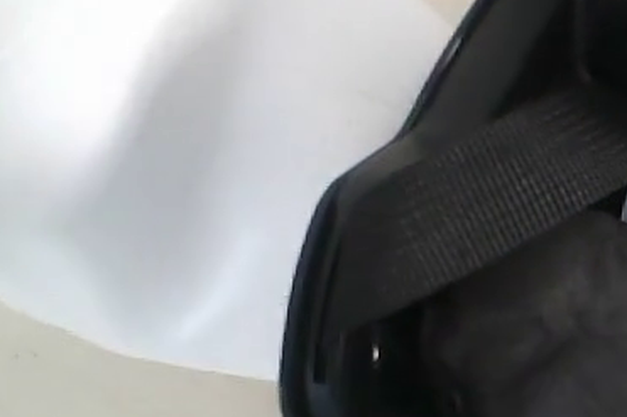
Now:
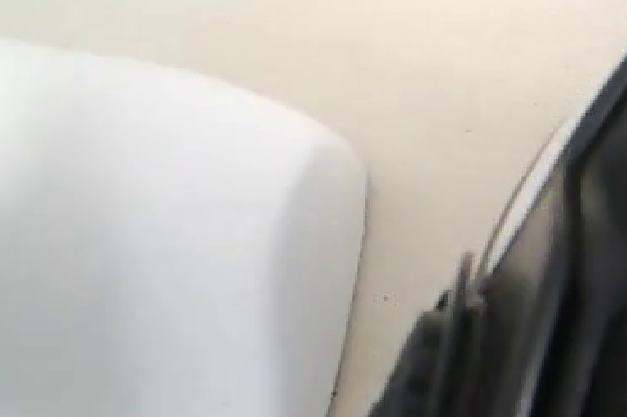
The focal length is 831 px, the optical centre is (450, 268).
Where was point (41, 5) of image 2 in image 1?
out of view
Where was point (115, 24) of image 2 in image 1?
out of view
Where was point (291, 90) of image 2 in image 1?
out of view
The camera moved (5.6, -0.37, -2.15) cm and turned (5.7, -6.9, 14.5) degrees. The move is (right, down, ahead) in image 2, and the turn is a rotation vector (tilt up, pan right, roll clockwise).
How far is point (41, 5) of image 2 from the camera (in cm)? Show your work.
In image 1: out of view, so can't triangulate
Depth by eye ≈ 37.7 cm
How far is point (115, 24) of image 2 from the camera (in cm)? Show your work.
In image 1: out of view, so can't triangulate
Depth by eye ≈ 36.1 cm
